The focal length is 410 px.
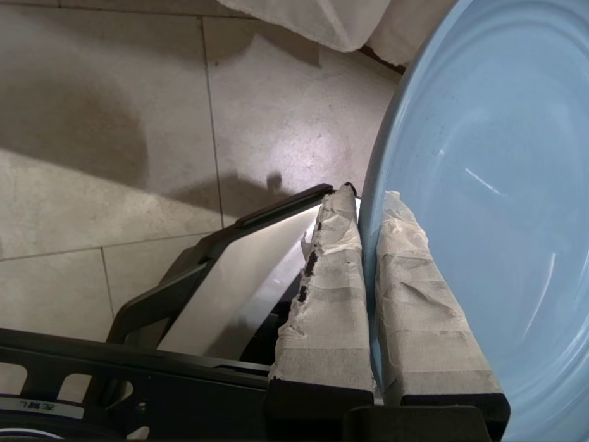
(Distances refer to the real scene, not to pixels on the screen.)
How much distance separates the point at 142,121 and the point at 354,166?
350 millimetres

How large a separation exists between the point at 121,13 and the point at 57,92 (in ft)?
0.445

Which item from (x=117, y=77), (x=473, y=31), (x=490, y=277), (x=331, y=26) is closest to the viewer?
(x=473, y=31)

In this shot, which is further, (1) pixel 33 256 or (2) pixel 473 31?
(1) pixel 33 256

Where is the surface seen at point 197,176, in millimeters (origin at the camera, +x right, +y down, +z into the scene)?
(-147, -68, 647)

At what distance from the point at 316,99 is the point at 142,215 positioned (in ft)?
1.081

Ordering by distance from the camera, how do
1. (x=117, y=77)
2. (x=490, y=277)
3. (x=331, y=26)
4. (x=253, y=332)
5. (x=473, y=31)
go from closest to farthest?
(x=473, y=31)
(x=490, y=277)
(x=331, y=26)
(x=253, y=332)
(x=117, y=77)

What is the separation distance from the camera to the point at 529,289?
180mm

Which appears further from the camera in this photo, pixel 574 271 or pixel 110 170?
pixel 110 170

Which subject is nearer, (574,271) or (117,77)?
(574,271)

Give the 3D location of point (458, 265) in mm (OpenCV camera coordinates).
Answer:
(69, 19, 166)

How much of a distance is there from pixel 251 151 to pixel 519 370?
1.802 ft

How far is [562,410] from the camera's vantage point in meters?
0.173

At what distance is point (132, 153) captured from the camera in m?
0.612

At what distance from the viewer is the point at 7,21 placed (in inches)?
21.25

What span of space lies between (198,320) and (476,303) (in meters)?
0.339

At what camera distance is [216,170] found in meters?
0.655

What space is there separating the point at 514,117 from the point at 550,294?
0.085 metres

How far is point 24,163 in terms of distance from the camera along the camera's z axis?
1.874 feet

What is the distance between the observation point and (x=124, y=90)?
59.4 centimetres

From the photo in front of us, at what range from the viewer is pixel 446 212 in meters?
0.161

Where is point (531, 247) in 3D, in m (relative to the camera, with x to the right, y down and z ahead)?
(0.108, 0.012, 0.178)

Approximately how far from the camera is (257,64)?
64.6 cm
